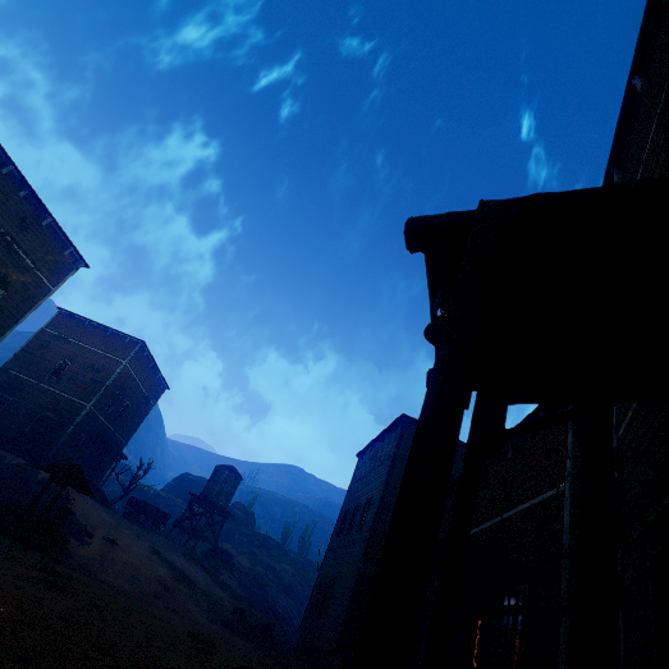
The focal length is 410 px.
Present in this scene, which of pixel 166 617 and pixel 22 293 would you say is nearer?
pixel 166 617

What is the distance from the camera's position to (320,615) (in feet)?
64.2

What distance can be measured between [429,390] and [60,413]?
112 ft

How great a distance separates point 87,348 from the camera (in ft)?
106

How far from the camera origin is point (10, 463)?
2192 cm

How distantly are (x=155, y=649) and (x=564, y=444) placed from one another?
27.5 feet

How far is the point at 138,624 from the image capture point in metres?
8.02

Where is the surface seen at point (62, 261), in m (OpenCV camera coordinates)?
(-13.56, -3.66, 20.17)

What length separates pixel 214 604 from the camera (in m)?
20.6

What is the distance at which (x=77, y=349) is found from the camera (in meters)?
32.1

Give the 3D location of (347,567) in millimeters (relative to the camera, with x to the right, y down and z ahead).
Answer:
(596, 10620, 19014)

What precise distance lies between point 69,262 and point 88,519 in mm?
12797

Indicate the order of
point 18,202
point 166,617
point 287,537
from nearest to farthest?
point 166,617 < point 18,202 < point 287,537

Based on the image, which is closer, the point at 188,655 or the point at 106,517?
the point at 188,655

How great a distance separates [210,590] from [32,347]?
23.0 m

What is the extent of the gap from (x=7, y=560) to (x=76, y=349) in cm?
2834

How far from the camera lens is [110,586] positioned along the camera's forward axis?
1200 centimetres

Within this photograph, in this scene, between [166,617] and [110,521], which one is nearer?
[166,617]

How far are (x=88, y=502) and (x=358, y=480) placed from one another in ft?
49.4

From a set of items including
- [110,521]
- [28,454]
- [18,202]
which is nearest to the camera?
[18,202]

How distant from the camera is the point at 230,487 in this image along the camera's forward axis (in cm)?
3346

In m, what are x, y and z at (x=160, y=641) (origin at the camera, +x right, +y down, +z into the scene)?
(-3.18, 5.61, 7.61)

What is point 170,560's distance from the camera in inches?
954
